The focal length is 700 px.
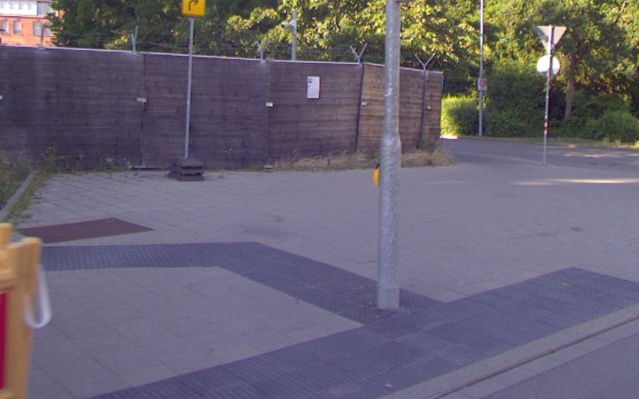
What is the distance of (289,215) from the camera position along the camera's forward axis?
28.8ft

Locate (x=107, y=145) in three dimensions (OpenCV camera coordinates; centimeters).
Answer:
(-381, -93, 1247)

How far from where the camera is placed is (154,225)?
769cm

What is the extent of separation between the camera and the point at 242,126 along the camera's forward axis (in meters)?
13.6

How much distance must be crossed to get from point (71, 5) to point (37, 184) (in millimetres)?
62908

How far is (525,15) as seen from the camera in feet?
114

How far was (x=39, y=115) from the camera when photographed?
1187cm

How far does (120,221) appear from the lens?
7864 mm

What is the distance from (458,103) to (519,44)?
164 inches

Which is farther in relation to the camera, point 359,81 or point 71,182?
point 359,81

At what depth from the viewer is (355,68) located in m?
14.9

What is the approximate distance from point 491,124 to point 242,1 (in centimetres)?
1529

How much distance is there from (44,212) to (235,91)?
579cm

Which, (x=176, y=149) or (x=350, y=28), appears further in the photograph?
(x=350, y=28)

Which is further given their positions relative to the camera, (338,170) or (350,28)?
(350,28)

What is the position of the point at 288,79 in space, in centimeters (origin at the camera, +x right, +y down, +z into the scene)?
(-64, -231, 1398)

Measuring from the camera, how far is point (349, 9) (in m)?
17.9

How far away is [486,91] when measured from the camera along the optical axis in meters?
36.4

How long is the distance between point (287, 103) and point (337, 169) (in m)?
1.61

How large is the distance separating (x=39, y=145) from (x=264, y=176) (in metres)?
3.91

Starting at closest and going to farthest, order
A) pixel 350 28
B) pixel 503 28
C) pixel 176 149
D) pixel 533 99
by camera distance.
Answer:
pixel 176 149
pixel 350 28
pixel 533 99
pixel 503 28

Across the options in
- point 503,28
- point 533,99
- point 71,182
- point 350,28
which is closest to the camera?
point 71,182

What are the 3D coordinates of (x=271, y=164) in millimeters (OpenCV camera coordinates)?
(-966, -682, 13920)
